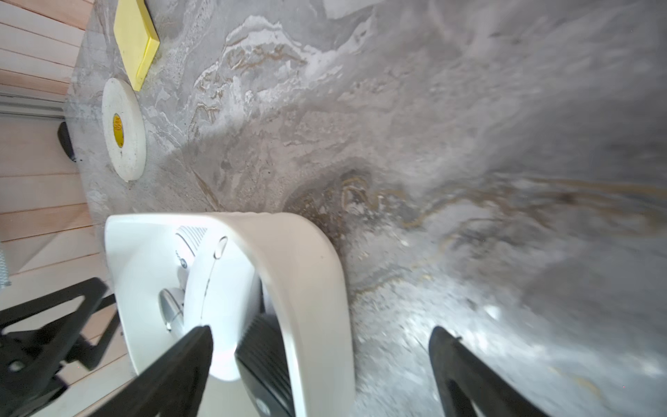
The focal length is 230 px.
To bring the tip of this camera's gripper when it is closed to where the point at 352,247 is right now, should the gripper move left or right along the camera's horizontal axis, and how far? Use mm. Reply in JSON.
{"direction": "right", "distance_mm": 20}

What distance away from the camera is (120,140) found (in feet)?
1.113

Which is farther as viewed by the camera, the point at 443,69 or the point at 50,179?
the point at 50,179

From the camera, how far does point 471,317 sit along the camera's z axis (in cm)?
11.4

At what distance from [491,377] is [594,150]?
0.269 ft

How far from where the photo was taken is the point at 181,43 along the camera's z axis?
0.221 meters

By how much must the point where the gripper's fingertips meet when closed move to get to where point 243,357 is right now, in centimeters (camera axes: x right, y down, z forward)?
(-4.1, 2.4, 2.9)

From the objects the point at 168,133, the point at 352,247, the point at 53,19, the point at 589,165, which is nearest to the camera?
the point at 589,165

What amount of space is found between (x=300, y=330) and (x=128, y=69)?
13.86 inches

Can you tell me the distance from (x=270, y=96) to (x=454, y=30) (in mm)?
114

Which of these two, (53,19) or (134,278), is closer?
(134,278)

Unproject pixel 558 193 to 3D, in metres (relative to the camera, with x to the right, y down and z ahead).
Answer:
(0.092, -0.004, 0.090)

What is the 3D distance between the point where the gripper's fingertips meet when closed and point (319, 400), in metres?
0.029

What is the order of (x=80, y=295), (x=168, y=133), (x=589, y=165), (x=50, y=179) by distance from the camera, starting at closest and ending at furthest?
(x=589, y=165)
(x=80, y=295)
(x=168, y=133)
(x=50, y=179)

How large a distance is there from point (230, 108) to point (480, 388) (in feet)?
0.705

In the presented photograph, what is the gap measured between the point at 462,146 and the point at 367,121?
0.049 m

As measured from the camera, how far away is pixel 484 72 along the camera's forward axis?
97 millimetres

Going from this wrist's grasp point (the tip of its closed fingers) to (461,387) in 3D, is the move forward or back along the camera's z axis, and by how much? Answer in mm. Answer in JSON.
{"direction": "back", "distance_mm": 17}

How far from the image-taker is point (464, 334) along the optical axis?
0.383 ft

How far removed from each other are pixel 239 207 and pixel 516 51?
0.197 m

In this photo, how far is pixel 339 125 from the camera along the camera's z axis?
13.8 centimetres

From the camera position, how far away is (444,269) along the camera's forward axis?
0.118m

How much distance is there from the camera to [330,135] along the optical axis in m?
0.143

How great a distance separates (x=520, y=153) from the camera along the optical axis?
94 mm

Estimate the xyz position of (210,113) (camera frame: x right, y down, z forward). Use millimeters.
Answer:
(-99, -77, 211)

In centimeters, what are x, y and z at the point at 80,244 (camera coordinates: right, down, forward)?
(-57.4, 8.7, 55.8)

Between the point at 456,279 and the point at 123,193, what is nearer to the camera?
the point at 456,279
